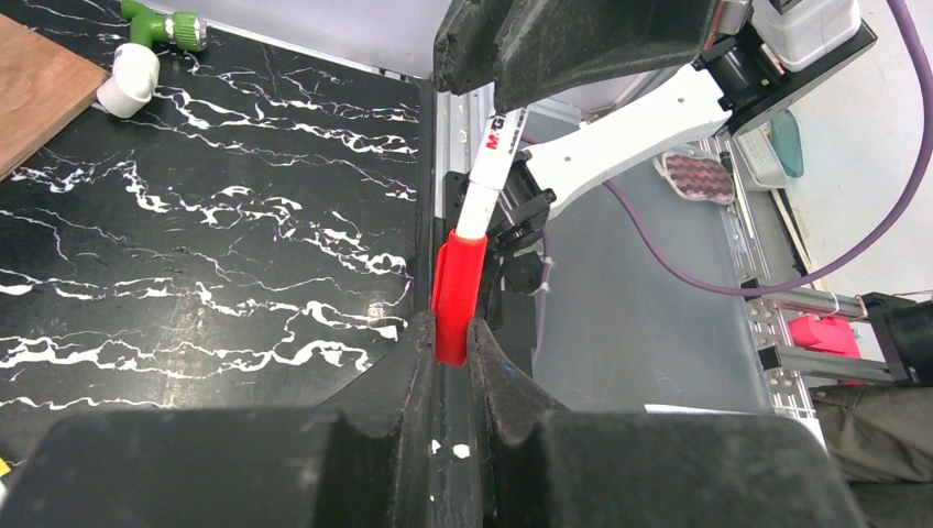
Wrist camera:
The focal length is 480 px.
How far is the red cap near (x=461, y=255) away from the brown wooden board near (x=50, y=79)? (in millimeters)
The 3D distance between the red cap near (x=461, y=255) and the brown wooden board near (x=50, y=79) comes to 529 mm.
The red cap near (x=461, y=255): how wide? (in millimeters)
The real-world width of the red cap near (x=461, y=255) is close to 14 mm.
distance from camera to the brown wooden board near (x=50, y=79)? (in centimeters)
The brown wooden board near (x=50, y=79) has a depth from the camera of 44.7 cm.
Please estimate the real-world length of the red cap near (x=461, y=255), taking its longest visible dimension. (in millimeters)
The span of the red cap near (x=461, y=255) along its longest direction is 37 mm.
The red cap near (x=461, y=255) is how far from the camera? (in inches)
The depth of the red cap near (x=461, y=255) is 5.3 in.
